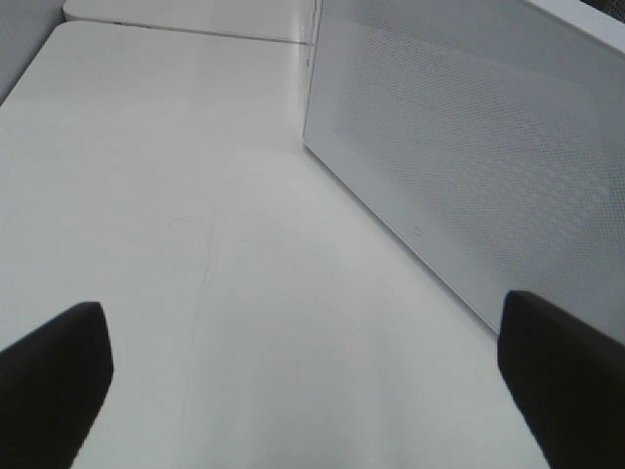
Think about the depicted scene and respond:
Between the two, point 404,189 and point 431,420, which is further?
point 404,189

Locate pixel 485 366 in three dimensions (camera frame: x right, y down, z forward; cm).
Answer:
(14.3, 12.6, 39.8)

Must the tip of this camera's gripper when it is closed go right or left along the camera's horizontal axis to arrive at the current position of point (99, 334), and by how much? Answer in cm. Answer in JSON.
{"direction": "left", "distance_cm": 5.0}

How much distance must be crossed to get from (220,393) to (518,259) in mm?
244

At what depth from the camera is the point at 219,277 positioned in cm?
42.4

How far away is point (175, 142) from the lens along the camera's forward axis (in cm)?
53.5

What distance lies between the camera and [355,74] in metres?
0.428

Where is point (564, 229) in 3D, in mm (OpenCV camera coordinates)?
(169, 11, 323)

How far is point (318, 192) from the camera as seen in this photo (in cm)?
50.9

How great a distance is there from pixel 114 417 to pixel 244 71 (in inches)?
17.72

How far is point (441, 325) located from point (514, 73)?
216 mm

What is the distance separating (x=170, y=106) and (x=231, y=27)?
0.676ft

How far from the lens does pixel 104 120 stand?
0.545 metres

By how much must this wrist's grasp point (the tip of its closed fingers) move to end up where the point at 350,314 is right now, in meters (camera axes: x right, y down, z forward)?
(0.034, 0.055, 0.294)

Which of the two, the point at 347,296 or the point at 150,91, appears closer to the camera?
the point at 347,296

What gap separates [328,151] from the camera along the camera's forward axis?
513mm

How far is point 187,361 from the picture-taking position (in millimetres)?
372

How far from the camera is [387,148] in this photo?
435mm

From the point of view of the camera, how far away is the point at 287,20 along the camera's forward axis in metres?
0.750

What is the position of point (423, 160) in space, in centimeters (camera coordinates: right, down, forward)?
(9.4, -4.4, 40.4)

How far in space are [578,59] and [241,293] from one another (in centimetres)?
29.8

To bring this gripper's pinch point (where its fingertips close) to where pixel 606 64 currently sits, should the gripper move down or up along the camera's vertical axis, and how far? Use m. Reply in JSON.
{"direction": "up", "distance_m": 0.112}

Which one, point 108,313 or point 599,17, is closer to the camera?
point 599,17

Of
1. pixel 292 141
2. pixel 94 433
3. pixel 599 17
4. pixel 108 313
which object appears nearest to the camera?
pixel 599 17

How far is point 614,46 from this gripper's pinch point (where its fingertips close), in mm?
240

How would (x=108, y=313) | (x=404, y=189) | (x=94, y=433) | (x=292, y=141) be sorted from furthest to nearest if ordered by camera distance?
1. (x=292, y=141)
2. (x=404, y=189)
3. (x=108, y=313)
4. (x=94, y=433)

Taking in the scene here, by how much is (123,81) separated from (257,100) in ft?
0.540
